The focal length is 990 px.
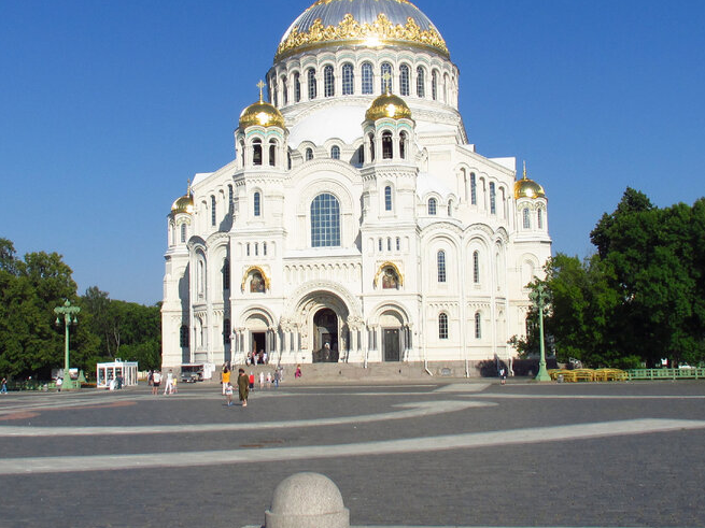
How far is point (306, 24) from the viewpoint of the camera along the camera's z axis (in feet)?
246

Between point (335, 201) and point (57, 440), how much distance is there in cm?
4476

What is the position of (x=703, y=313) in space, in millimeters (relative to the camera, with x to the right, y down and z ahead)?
(17796, 2494, 50522)

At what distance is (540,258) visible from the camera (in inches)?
3037

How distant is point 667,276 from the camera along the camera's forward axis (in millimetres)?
50647

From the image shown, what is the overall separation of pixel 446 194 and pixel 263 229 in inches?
503

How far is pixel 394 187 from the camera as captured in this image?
62.1 metres

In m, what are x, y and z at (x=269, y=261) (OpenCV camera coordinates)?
(-5.24, -0.15, 62.19)

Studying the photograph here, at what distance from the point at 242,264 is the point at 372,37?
21.2 meters

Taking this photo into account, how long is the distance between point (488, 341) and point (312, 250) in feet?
40.6

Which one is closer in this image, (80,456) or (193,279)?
(80,456)

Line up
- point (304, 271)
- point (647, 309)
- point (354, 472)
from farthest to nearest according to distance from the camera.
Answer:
point (304, 271)
point (647, 309)
point (354, 472)

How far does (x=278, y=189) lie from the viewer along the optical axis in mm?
63858

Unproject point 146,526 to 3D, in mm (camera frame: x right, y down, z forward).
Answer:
(-2086, 2659, 10053)

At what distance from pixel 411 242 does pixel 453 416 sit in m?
35.9

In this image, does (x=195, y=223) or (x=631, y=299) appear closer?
(x=631, y=299)

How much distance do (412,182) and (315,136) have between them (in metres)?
9.55

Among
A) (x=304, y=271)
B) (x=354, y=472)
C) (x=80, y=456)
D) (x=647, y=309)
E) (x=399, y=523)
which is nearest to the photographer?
(x=399, y=523)

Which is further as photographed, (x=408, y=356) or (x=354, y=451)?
(x=408, y=356)

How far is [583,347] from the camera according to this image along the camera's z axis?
5670cm

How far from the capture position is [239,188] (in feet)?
209

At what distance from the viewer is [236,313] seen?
6163 cm

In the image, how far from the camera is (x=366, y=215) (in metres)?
61.9
